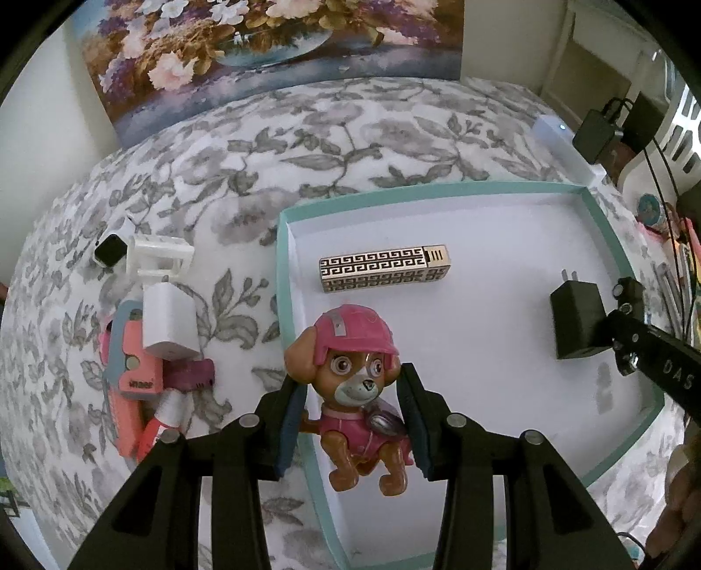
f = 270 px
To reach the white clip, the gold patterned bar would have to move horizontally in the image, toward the left.
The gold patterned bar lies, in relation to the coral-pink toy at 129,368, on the right side of it in the image.
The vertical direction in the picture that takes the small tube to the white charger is up.
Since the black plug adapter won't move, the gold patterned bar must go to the right in the image to meet it.
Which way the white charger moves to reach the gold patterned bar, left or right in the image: right.
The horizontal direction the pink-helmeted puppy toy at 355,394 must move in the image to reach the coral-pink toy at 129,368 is left.
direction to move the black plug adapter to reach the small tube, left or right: left
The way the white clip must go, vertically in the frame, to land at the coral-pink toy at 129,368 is down.
